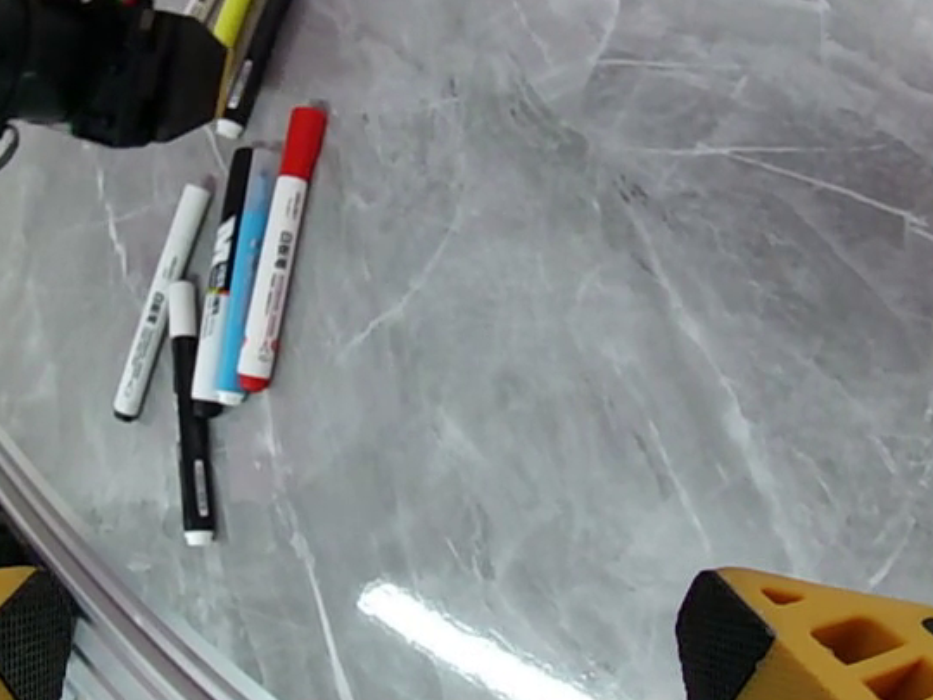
is the black pen seen at (194, 436) right of my fingertips? Return JSON.
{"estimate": false}
Looking at this photo, which direction (right or left) should the gripper shift to line up with the red cap seen at (310, 118)? Return JSON.
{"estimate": "left"}
In terms of horizontal position, does the blue pen seen at (266, 159) sit left of the gripper? Return JSON.
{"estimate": true}
Say the robot moves its gripper 9 inches forward in the direction it's pointing. Would the fingertips end up short of where they'd be level with the blue pen seen at (266, 159)? Return JSON.
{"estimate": true}
in the photo, does the black pen seen at (194, 436) have to go down or up to get to the red cap seen at (310, 118)? Return JSON.
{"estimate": "up"}
